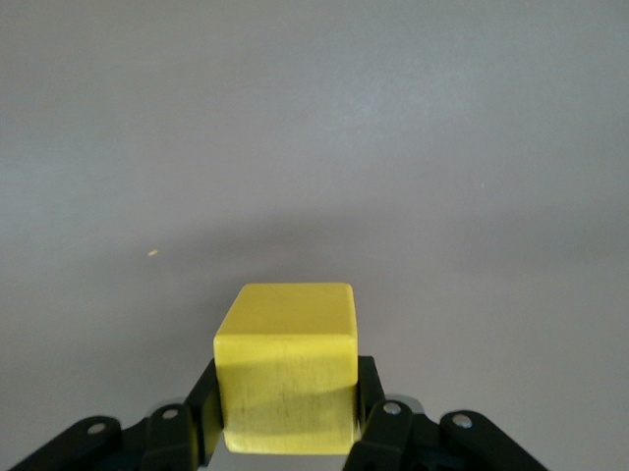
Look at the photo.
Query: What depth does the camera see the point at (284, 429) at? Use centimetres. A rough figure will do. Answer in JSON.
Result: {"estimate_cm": 13}
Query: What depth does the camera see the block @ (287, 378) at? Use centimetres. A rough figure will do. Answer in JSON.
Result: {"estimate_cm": 13}
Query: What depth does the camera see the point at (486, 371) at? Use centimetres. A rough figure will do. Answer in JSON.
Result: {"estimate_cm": 36}
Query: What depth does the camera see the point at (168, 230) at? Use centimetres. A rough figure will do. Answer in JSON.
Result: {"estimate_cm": 35}
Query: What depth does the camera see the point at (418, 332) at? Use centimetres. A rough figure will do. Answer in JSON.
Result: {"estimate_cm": 36}
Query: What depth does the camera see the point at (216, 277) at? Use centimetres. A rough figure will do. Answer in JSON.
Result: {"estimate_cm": 35}
